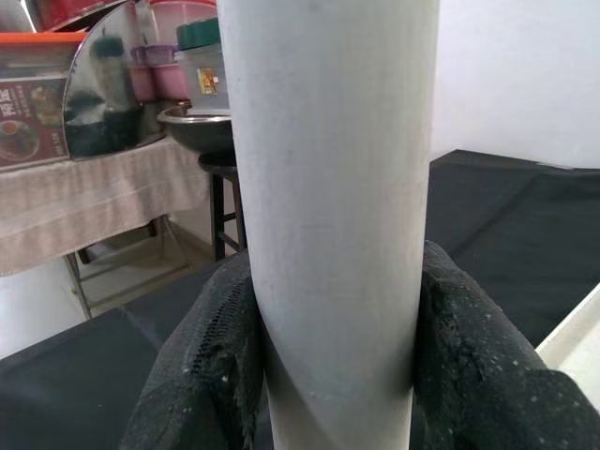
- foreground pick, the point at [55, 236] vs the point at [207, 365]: the point at [207, 365]
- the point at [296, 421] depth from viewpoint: 8cm
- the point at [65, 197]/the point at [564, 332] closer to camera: the point at [564, 332]
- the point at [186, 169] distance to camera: 83cm
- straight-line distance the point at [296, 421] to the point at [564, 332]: 26cm
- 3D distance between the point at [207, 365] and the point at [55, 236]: 73cm
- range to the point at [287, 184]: 6cm
